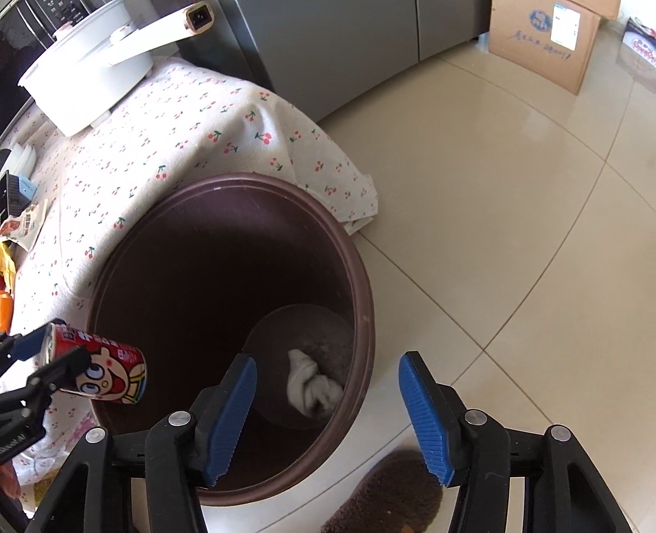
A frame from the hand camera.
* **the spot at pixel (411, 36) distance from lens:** 506 mm
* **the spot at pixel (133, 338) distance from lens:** 255 mm
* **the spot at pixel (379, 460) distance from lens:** 366 mm
